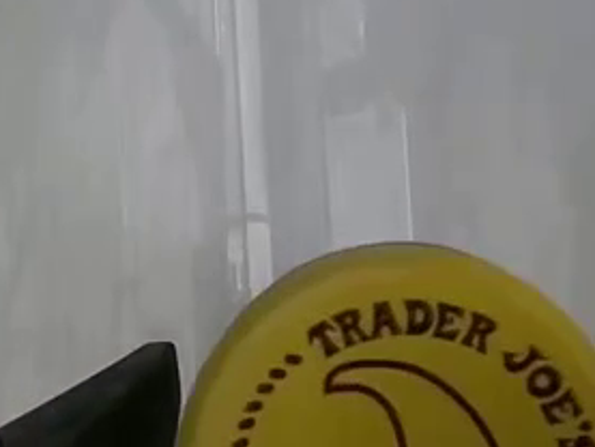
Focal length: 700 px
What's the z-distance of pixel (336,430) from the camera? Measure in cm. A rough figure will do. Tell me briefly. Estimated at 7 centimeters.
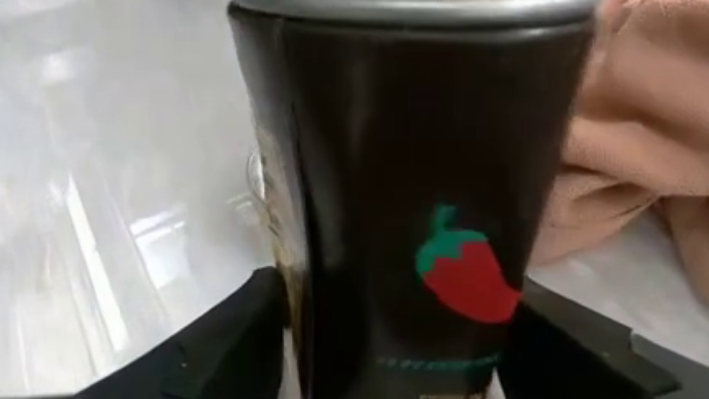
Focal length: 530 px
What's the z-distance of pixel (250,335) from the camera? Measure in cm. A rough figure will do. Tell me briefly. Estimated at 8 centimeters.
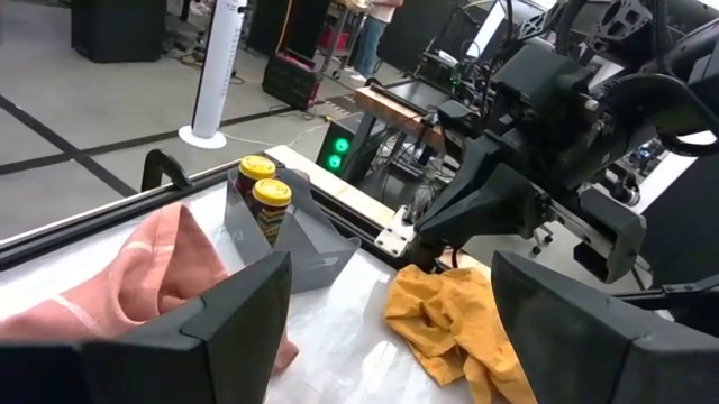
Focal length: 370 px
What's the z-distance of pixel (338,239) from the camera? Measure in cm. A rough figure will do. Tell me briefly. Estimated at 58 centimeters.
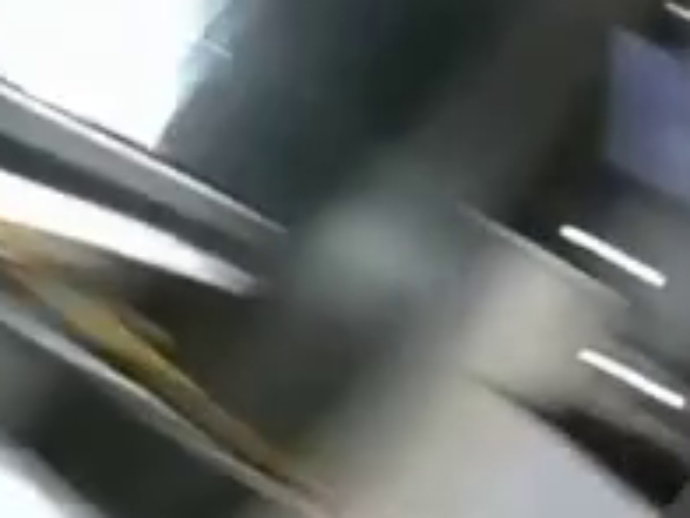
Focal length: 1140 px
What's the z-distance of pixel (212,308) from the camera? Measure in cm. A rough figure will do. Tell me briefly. Estimated at 398 centimeters.
